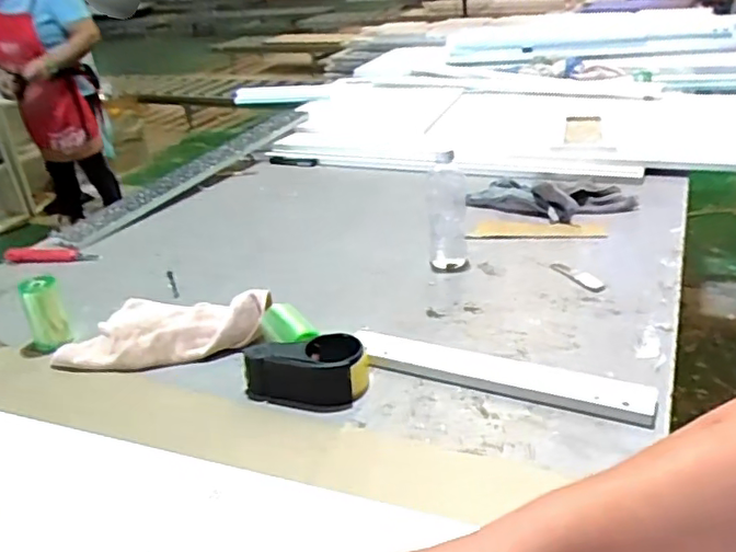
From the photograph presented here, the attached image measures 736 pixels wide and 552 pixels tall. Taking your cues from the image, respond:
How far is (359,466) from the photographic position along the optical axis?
680 millimetres

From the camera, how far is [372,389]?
795 mm

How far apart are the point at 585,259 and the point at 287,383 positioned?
21.54 inches

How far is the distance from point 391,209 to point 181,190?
0.442m

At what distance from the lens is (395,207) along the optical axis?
48.94 inches

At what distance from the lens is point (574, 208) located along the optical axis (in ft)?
3.760

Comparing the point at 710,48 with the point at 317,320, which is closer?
the point at 317,320

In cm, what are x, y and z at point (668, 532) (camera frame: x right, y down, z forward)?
(14.2, 12.1, 30.0)

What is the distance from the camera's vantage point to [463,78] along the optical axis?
181.6 cm

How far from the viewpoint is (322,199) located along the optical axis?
52.40 inches

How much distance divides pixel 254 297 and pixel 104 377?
0.724 ft

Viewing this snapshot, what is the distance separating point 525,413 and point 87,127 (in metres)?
1.952

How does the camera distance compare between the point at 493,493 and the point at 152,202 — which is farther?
the point at 152,202

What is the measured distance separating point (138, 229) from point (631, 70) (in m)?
1.400

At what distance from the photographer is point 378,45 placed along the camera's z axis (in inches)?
108.14

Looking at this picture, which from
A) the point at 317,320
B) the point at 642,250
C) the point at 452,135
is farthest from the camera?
the point at 452,135

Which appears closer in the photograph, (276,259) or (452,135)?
(276,259)

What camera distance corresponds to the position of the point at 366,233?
3.781 feet

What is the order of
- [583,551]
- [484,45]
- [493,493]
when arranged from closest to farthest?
[583,551] < [493,493] < [484,45]

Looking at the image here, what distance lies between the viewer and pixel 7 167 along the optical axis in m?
2.284

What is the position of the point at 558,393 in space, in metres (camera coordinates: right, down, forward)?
(0.223, 0.138, 0.747)

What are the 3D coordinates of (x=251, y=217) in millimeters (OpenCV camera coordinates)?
(-230, -116, 1255)

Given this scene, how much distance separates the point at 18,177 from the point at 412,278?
6.438 feet
